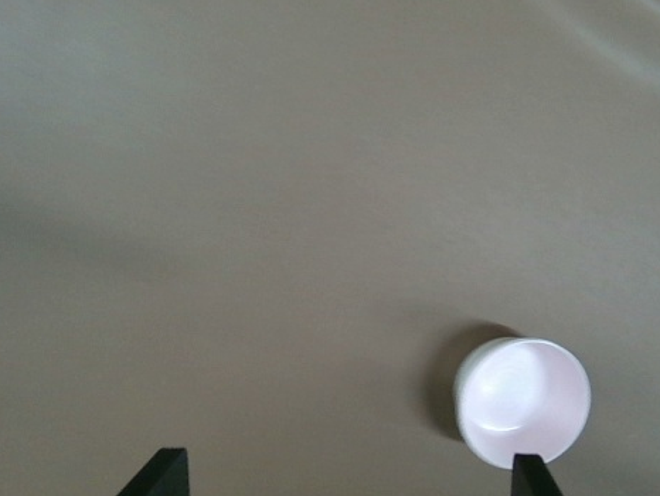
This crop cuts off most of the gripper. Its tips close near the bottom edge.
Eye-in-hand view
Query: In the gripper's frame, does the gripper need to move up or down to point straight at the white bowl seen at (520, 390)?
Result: To aim directly at the white bowl seen at (520, 390), the end effector must shift, in its own frame, down.
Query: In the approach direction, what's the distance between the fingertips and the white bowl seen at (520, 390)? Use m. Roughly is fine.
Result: The white bowl seen at (520, 390) is 0.35 metres ahead.
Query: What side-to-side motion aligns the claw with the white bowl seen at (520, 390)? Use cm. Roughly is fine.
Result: It comes to 14 centimetres to the right.
